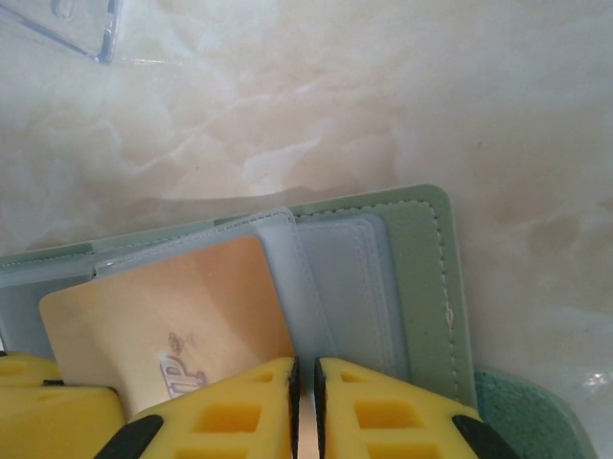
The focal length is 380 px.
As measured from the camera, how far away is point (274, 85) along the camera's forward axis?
0.089m

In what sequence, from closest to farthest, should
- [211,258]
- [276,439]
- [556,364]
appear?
1. [276,439]
2. [556,364]
3. [211,258]

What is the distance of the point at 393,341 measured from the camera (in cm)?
8.7

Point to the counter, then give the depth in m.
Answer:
(383, 96), 0.081 m

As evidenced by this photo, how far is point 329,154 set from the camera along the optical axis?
0.286ft

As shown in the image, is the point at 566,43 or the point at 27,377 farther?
the point at 27,377

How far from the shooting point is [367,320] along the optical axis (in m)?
0.089

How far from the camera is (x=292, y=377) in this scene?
0.267 feet

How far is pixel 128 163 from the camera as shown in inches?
4.26

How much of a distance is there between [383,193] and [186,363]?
73mm

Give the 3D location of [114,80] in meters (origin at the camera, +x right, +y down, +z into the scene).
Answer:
(-0.054, -0.043, 0.105)

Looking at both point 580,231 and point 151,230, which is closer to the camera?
point 580,231

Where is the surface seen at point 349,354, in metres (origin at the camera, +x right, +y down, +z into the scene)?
(0.010, 0.030, 0.093)

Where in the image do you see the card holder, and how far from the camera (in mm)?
(421, 277), 84 mm

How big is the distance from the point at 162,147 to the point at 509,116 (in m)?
0.085

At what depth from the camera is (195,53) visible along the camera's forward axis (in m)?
0.094

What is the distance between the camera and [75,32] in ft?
0.348

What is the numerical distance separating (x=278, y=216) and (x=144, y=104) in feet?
0.162

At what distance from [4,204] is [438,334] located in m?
0.147
